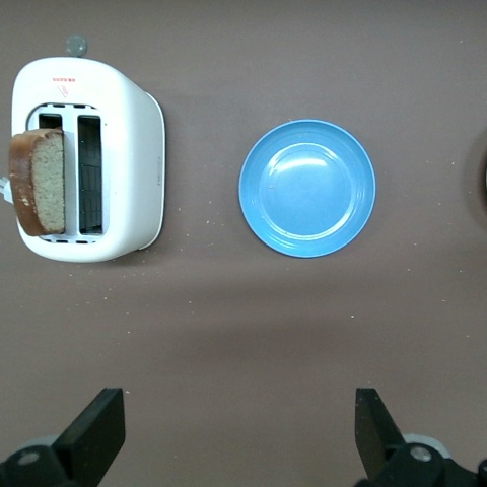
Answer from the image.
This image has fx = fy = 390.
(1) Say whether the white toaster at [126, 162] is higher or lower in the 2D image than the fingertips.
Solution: higher
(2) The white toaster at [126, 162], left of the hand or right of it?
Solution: left
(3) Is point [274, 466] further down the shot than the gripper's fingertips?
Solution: yes
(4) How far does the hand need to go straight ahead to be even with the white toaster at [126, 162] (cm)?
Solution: 27.9
